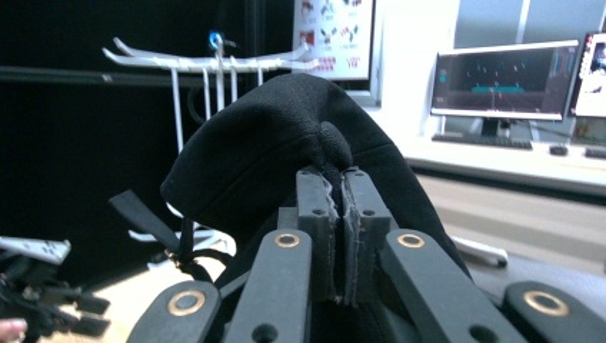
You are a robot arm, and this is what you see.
Q1. For this image, is the camera closer to pixel (488, 73) or not, when compared with the crown at (315, 142)?
A1. no

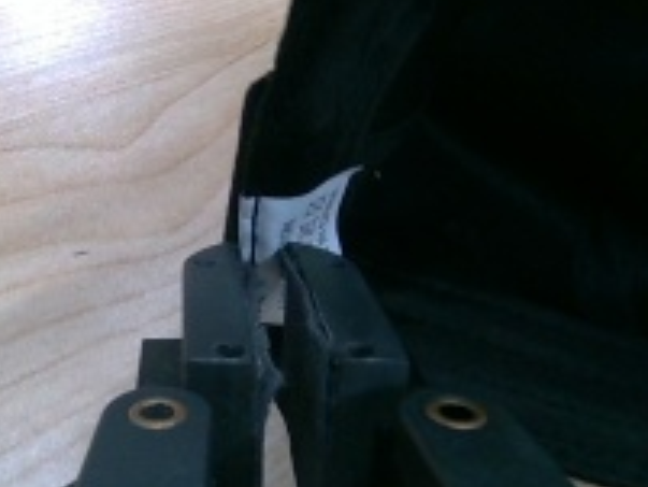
Q2. For this image, is the camera closer to pixel (185, 40) or not, when compared with pixel (440, 420)?
A2. no

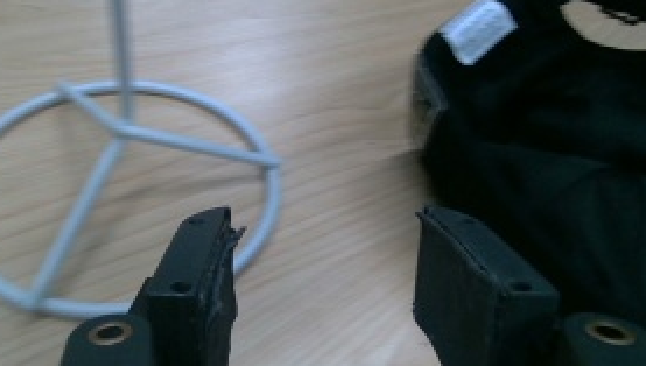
Q3. For this image, is the camera closer to pixel (532, 238) or not, when compared with the cap at (621, 173)?
A3. yes

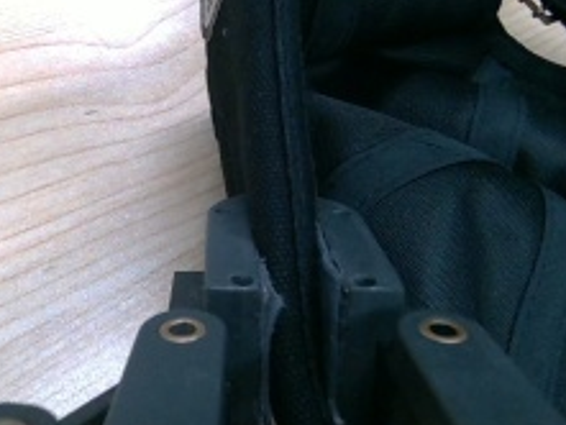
Q4. For this image, is the camera closer to pixel (249, 98) or not, when compared with pixel (498, 190)?
A4. yes

